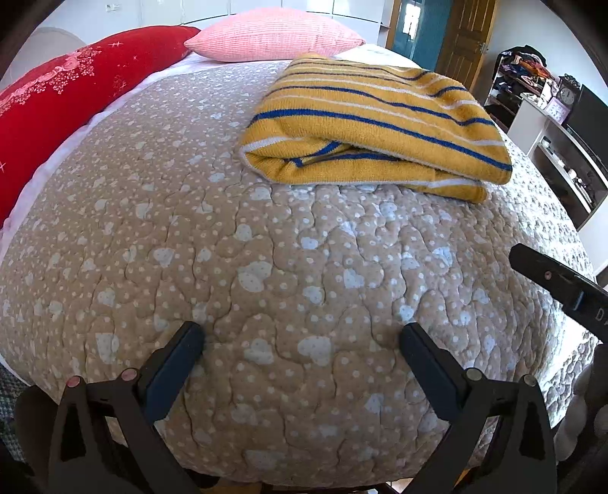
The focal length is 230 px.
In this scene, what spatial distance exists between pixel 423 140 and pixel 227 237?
0.137 metres

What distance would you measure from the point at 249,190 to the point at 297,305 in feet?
0.273

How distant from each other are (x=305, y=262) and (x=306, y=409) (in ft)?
0.236

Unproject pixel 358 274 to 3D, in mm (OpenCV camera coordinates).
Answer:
(30, 10, 118)

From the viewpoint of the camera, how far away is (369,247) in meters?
0.128

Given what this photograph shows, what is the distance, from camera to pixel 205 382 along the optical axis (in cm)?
8.6

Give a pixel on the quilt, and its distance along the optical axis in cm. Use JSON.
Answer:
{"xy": [266, 265], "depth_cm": 11.8}

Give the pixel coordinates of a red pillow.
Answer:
[64,98]

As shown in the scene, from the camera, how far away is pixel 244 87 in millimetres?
281

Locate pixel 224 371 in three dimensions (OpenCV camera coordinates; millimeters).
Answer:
(-34, 51, 90)

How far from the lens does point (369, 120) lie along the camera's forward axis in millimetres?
122

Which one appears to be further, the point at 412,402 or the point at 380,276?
the point at 380,276

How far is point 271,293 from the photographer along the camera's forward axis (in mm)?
111

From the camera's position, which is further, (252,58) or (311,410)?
(252,58)

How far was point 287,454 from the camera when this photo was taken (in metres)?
0.073

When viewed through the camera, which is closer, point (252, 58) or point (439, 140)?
point (439, 140)

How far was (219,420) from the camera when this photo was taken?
3.08 inches

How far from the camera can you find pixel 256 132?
0.125m

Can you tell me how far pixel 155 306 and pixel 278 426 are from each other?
0.271 ft

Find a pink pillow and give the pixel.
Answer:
[273, 34]

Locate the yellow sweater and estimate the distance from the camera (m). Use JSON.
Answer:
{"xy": [376, 125], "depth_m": 0.122}
